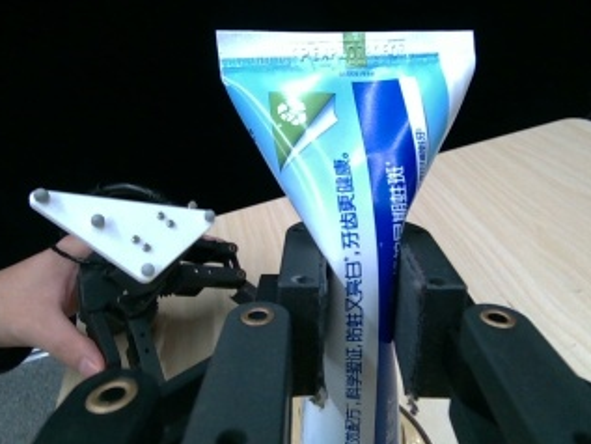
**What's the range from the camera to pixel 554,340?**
266 mm.

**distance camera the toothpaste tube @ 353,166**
84 mm.

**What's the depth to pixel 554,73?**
1037 mm.

